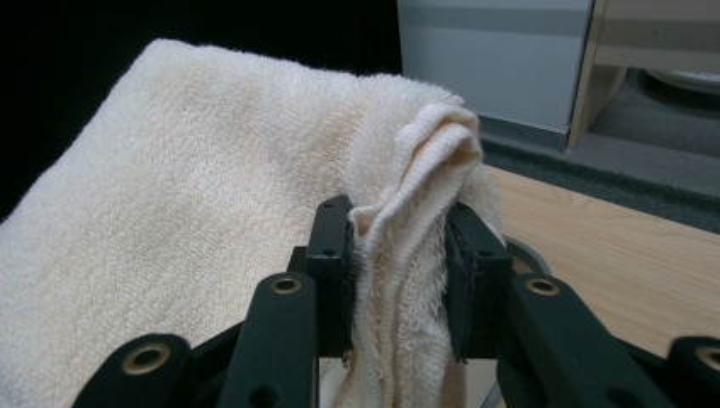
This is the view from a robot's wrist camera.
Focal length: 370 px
Estimate how far from the lens the spot at (114,204) is. (in cm) Tell me briefly.
Answer: Depth: 12.8 cm.
What is the true 3D distance from the spot at (420,330) to the spot at (525,371) (cm)? Tell me briefly.
Answer: roughly 2.4 cm
Can you estimate how far the spot at (712,201) is from the spot at (114,204) (cm)? Answer in a sentence.
Answer: My estimate is 145.8 cm.
